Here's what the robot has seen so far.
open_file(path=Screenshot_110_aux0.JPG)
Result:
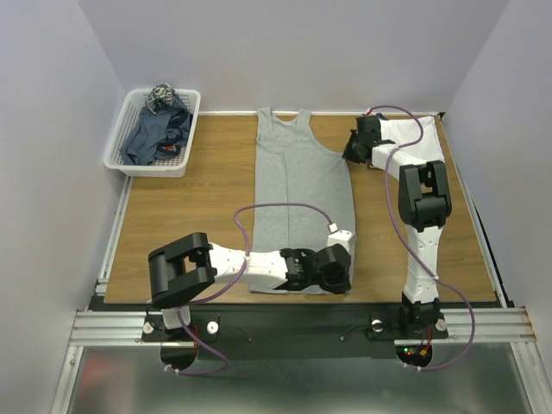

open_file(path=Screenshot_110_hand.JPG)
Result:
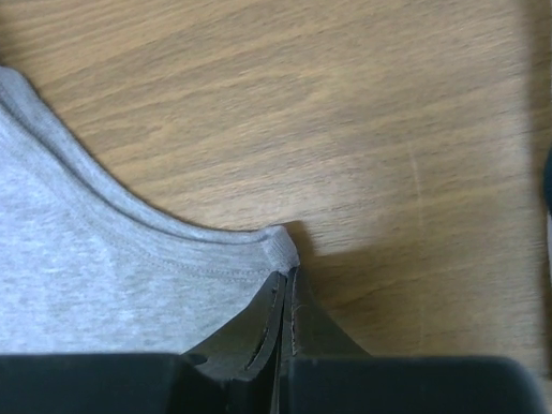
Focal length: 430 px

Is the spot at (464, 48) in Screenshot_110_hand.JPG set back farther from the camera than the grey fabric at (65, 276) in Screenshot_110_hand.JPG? Nope
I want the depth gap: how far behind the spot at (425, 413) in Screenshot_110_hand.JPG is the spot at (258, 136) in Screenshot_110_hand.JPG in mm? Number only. 126
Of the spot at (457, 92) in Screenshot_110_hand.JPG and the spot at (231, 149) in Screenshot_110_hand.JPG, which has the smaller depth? spot at (457, 92) in Screenshot_110_hand.JPG
